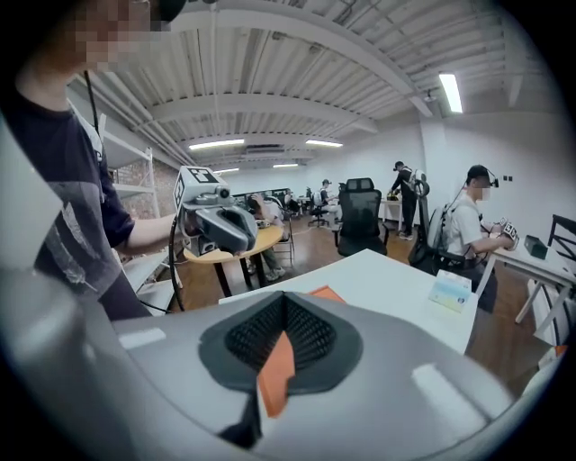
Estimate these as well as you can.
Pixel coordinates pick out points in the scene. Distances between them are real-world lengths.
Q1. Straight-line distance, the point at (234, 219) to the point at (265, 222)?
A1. Around 134 cm

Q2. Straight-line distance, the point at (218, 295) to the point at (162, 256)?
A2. Around 93 cm

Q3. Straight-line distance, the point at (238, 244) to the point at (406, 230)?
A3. Around 326 cm

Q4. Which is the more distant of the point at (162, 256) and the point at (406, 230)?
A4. The point at (406, 230)

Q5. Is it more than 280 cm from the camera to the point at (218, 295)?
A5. No

